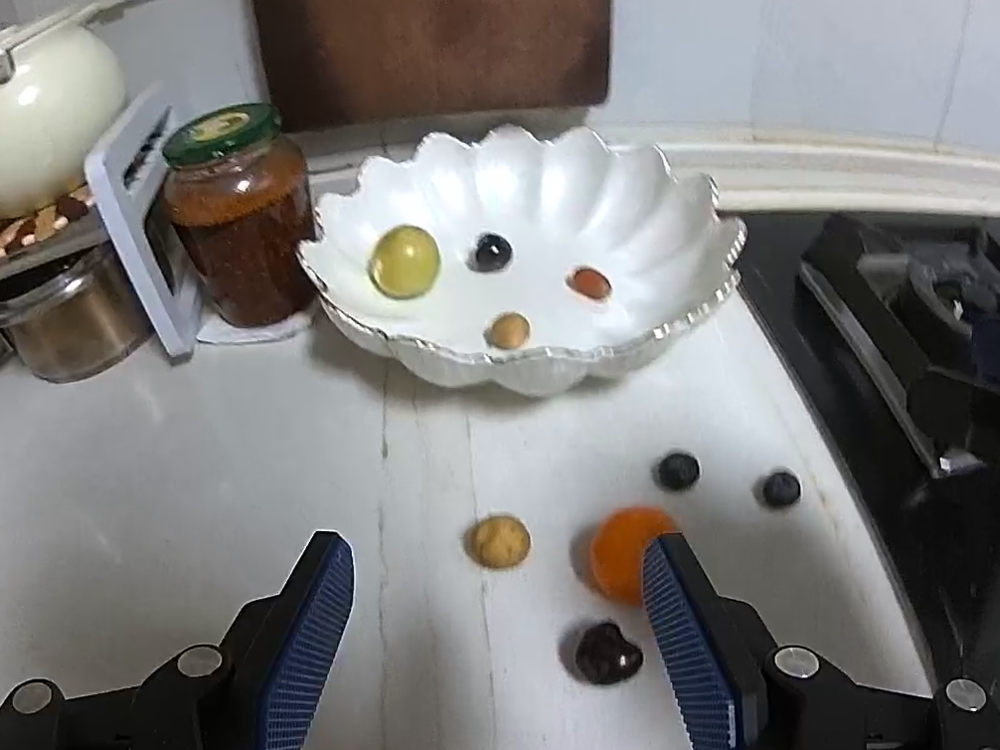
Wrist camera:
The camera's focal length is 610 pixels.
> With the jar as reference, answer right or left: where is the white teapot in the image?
left
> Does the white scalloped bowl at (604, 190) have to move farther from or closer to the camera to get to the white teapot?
closer
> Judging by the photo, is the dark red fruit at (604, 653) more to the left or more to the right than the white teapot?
right
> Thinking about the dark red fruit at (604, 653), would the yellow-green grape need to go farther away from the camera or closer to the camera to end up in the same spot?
closer
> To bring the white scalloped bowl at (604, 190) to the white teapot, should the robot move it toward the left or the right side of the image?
left
